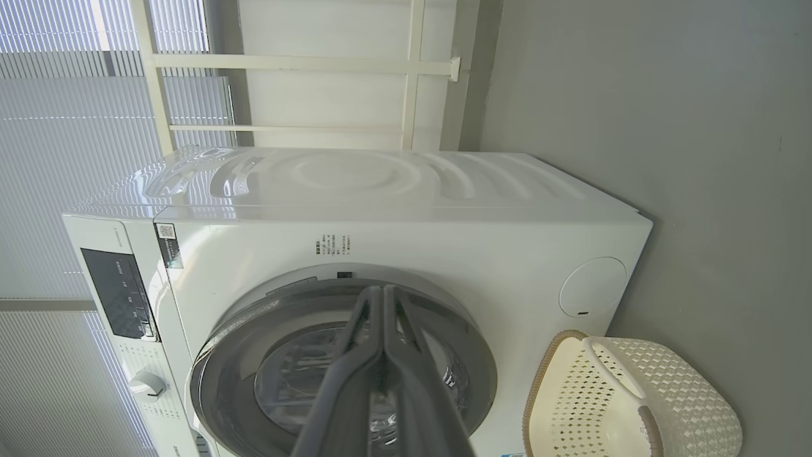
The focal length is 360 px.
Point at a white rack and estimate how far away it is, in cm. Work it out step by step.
Position in the image: (412, 68)
Edge pixels: (142, 65), (459, 58)
Apparent span = sqrt((459 - 142)^2 + (65 - 58)^2) = 317 px
Physical span: about 89.8 cm
Depth = focal length * physical span / apparent span = 360 * 89.8 / 317 = 102.0 cm
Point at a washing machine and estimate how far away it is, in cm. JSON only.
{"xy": [236, 242], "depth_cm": 43.4}
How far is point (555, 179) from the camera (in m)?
0.578
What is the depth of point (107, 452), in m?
1.887
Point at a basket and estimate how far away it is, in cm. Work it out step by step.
Position in the image: (633, 432)
Edge pixels: (524, 417), (736, 417)
Apparent span = 736 - 524 = 212 px
Physical span: about 28.9 cm
Depth = focal length * physical span / apparent span = 360 * 28.9 / 212 = 49.1 cm
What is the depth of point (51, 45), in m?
1.055
